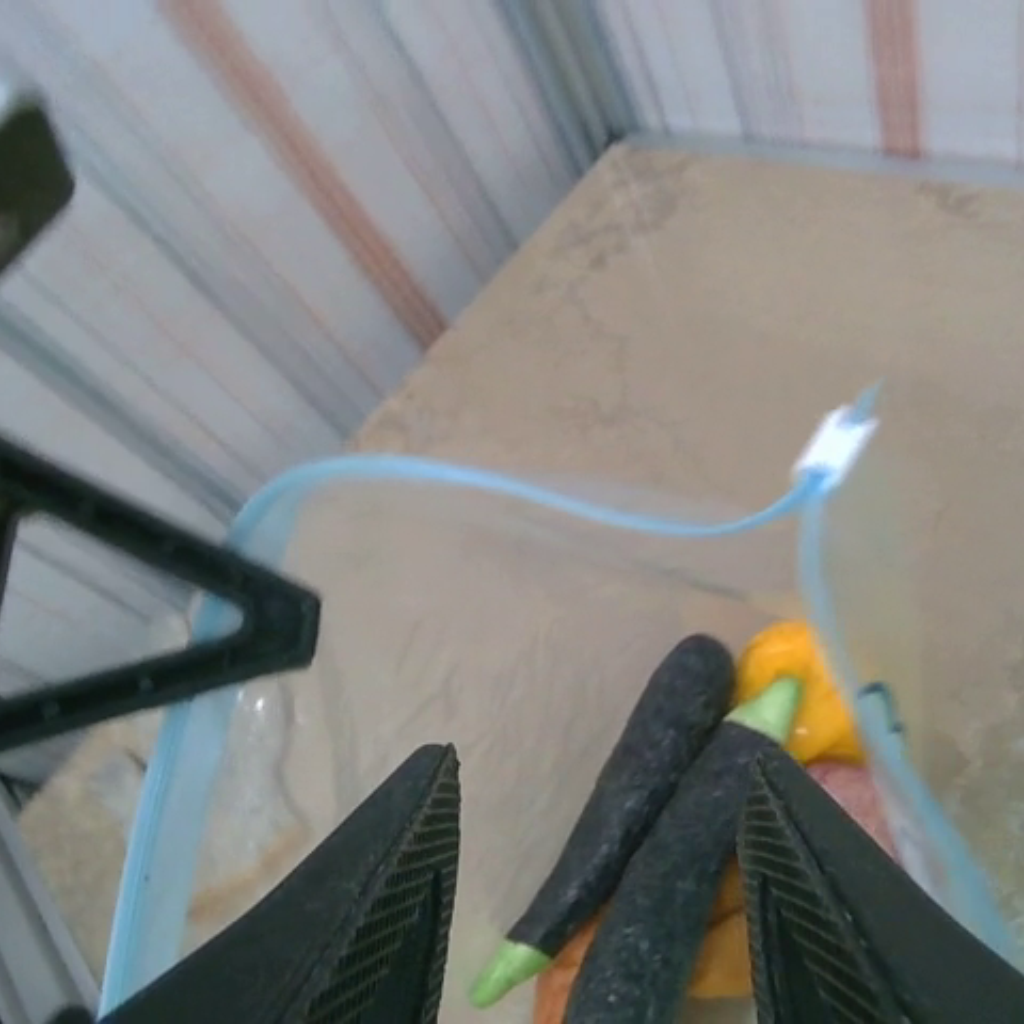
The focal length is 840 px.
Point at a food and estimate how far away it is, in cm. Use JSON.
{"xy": [645, 747], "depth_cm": 33.1}
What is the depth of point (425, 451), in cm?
61.7
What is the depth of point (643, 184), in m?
0.70
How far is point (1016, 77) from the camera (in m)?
0.53
